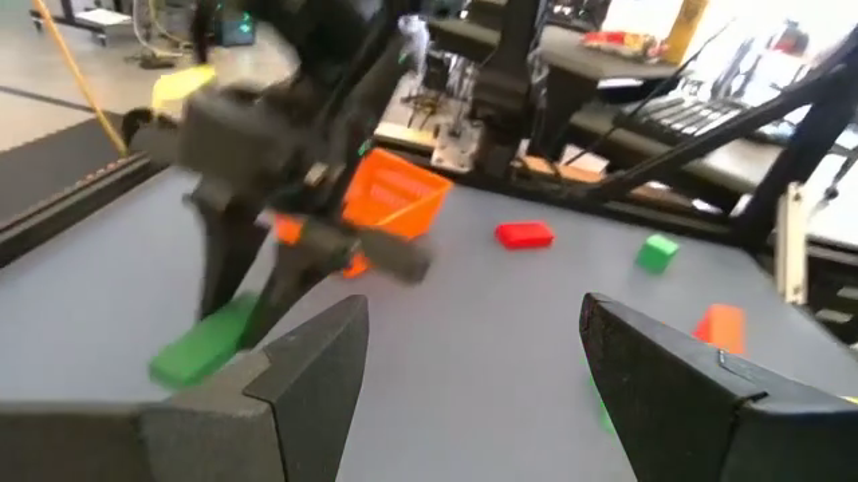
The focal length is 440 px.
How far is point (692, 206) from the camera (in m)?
0.644
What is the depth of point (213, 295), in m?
0.251
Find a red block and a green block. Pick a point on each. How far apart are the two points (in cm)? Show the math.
Red block: at (528, 234), depth ≈ 47.4 cm
Green block: at (660, 248), depth ≈ 47.9 cm
Difference in the image plane ≈ 14.8 cm
Depth difference = 47.9 − 47.4 = 0.5 cm
Total distance = √(difference in the image plane² + depth difference²) = √(14.8² + 0.5²) = 14.8 cm
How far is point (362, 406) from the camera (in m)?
0.277
